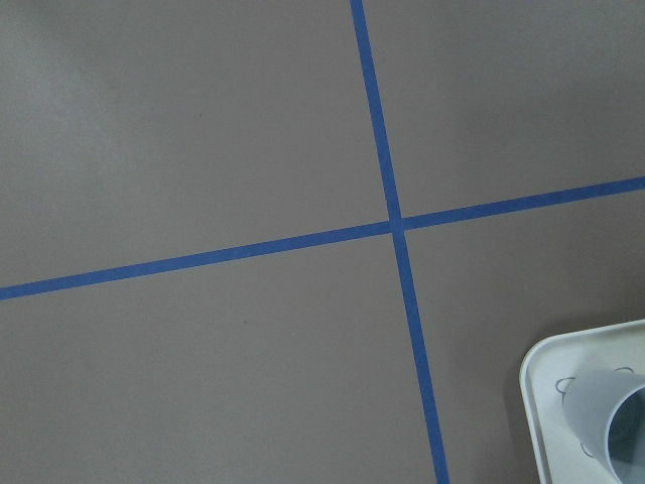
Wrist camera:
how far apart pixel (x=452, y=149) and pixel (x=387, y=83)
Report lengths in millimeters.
It comes to 76 mm.

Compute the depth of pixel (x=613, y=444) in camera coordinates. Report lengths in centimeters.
About 34.9 cm from the camera.

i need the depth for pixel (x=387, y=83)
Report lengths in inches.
It's about 15.1 in away.

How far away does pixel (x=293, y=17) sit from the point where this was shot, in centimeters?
The depth is 39.2 cm.

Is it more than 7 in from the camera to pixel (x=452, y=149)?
yes

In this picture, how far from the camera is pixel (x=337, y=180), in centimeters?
The depth is 38.2 cm.

